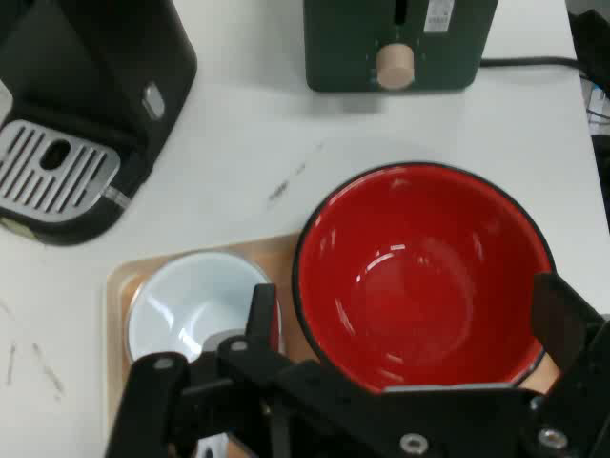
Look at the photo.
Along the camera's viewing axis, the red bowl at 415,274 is 40 cm out.
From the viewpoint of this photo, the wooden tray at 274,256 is 42 cm away.
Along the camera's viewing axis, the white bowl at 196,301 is 40 cm out.
